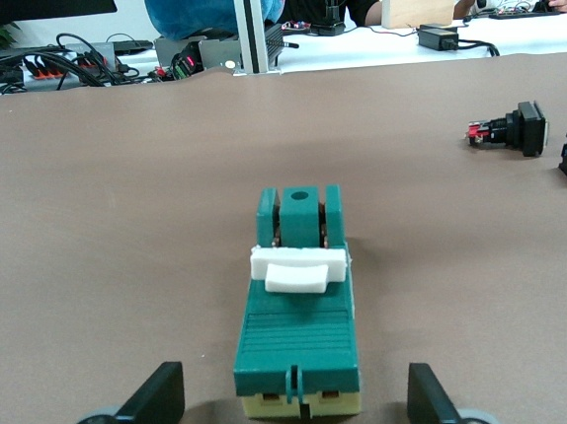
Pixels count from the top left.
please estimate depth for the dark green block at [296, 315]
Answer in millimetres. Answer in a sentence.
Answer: The camera's distance to the dark green block at [296, 315] comes out to 147 mm.
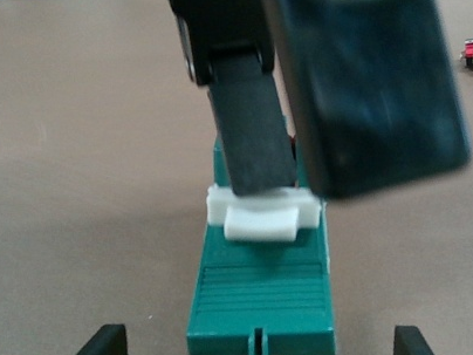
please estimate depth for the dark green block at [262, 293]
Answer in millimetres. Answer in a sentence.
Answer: The camera's distance to the dark green block at [262, 293] comes out to 139 mm.
